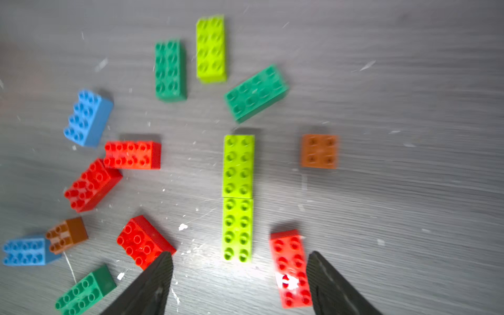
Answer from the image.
> If this photo were rotated 180 degrees, which would then sit nearer the top edge, the orange square brick at [319, 151] or the lone red brick at [289, 262]?
The lone red brick
> Which of the gripper's sides, right or left, faces the orange square brick at [319, 151] from the wrist camera's view?
Right
